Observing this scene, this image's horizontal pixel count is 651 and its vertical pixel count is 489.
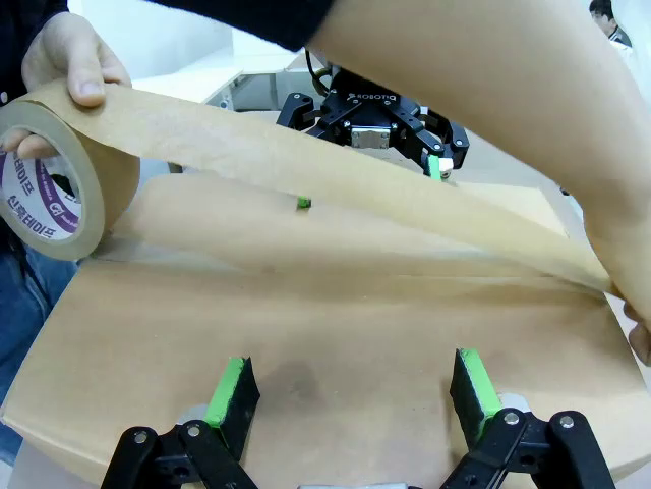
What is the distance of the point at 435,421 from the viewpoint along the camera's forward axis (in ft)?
0.467

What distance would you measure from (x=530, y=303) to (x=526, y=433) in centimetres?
12.5

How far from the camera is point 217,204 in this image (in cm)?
26.9

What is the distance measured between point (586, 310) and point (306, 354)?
0.556 ft

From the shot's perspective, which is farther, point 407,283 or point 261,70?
point 261,70

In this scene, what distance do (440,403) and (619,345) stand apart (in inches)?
4.82

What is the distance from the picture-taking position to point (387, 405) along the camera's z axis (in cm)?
14.9

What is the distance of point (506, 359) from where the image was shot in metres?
0.164

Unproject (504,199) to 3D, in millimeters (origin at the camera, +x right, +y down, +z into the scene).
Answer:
(147, -42, 279)

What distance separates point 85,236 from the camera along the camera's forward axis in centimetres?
20.0

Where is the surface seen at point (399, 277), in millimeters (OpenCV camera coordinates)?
(42, 16, 209)

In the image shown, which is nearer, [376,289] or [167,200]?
[376,289]

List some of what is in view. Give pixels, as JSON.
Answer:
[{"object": "tape roll", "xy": [51, 187]}]

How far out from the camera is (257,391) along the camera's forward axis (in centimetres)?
15.0

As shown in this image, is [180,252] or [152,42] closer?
[180,252]

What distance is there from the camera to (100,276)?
8.16 inches

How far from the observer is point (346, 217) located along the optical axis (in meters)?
0.254

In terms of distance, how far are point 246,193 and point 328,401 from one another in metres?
0.182
